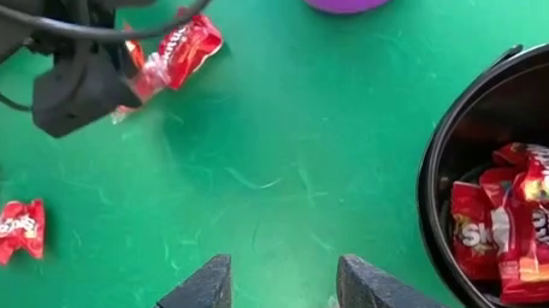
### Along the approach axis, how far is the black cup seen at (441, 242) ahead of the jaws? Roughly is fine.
7 cm

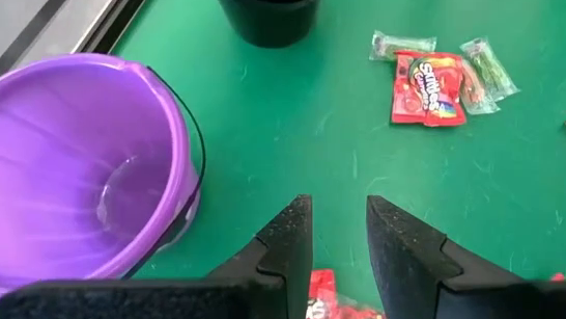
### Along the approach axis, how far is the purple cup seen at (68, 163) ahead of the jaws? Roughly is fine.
19 cm

